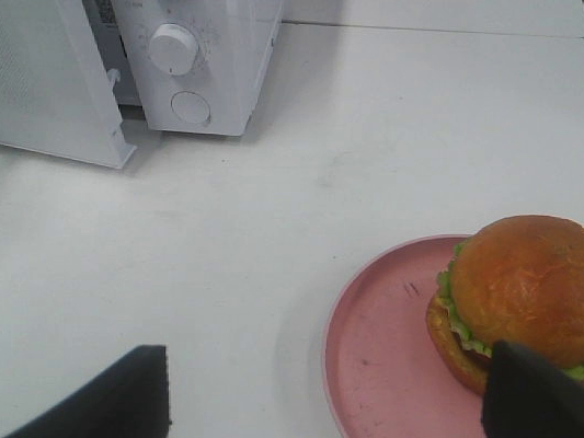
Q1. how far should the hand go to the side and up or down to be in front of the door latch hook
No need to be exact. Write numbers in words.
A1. left one hundred seventy-seven millimetres, then up thirty-five millimetres

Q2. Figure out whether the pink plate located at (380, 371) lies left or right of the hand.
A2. right

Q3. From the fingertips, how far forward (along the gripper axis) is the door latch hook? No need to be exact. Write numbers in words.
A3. four hundred three millimetres

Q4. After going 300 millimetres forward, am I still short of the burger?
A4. no

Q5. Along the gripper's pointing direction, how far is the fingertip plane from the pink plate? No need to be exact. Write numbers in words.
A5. two hundred nineteen millimetres

